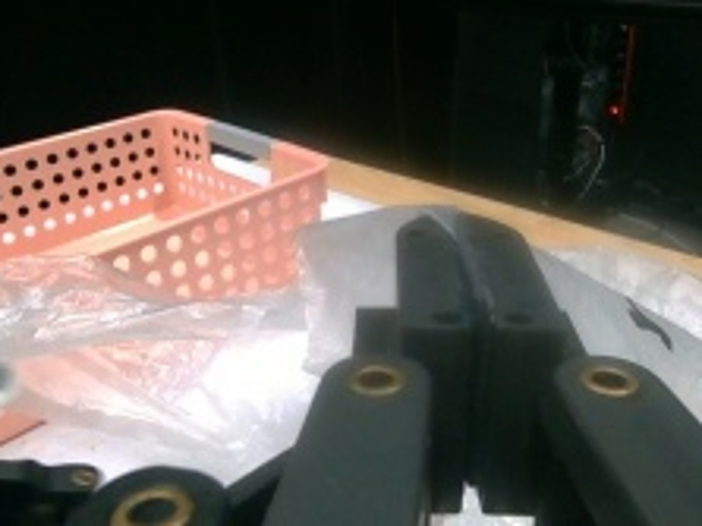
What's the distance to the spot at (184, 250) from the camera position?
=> 0.38 m
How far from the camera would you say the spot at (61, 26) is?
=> 1.19 m
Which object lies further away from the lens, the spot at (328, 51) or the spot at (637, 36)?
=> the spot at (637, 36)
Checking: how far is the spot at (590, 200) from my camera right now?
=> 2.00 m
